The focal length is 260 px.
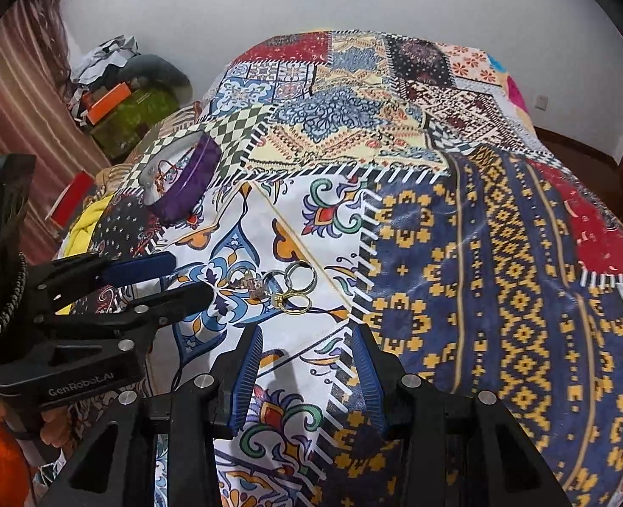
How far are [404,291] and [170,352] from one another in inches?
6.36

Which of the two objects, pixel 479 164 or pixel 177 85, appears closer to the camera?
pixel 479 164

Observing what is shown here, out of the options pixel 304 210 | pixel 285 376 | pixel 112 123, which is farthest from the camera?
pixel 112 123

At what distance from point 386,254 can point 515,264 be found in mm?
83

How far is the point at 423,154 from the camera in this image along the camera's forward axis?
186 mm

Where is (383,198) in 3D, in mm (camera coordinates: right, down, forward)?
(50, -39, 177)

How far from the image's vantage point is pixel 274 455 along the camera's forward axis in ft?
0.356

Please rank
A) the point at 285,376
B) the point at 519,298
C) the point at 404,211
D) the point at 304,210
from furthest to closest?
the point at 304,210
the point at 404,211
the point at 285,376
the point at 519,298

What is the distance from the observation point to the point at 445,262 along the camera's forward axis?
15.5 cm

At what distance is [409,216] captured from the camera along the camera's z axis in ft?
0.535

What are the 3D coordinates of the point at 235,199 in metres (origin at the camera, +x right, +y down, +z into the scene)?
(-0.063, -0.046, 0.210)

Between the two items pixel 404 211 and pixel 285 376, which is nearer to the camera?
pixel 285 376

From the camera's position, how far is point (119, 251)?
0.765ft

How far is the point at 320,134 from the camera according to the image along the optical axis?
9.05 inches

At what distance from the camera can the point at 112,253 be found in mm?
236

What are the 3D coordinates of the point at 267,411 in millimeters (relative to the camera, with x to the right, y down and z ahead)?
(-24, 86, 124)

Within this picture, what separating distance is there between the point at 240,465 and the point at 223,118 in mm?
343

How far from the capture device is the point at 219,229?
21.2 centimetres

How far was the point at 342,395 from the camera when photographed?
0.415ft

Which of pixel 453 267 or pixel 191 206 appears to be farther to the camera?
pixel 191 206

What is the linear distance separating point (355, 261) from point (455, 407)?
118 mm

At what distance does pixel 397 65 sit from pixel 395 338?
0.557 metres

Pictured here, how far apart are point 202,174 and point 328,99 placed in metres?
0.157
